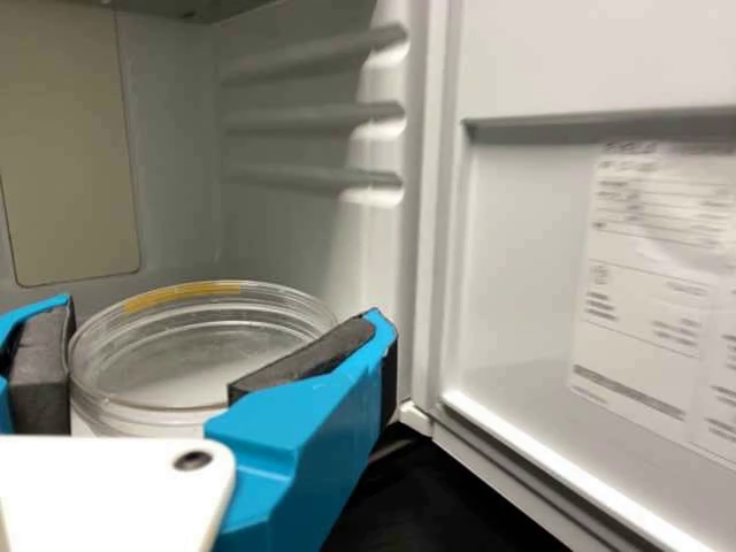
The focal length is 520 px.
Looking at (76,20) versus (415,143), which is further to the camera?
(76,20)

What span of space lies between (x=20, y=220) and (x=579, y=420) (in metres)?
0.45

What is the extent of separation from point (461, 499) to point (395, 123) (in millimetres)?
270

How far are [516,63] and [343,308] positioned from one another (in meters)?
0.23

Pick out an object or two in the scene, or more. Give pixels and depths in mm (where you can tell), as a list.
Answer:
- clear round petri dish (196,335)
- shelf rails (311,116): 421 mm
- printed label (657,276): 216 mm

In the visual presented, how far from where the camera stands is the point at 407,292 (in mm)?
359

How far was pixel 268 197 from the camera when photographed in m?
0.48

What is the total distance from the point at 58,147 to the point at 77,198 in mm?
45

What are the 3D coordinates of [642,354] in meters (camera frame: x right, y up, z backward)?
(0.121, -0.036, -0.227)

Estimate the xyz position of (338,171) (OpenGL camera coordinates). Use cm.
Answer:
(-1.9, 7.8, -40.2)

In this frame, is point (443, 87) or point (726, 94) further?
point (443, 87)

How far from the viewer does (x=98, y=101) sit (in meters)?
0.46

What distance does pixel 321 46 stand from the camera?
1.288 ft

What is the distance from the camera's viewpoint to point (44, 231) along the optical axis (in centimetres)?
45.2

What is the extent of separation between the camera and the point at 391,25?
0.33 m

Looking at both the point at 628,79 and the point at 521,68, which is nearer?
the point at 628,79

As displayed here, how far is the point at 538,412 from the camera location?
286mm

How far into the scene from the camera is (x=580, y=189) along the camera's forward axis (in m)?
0.24
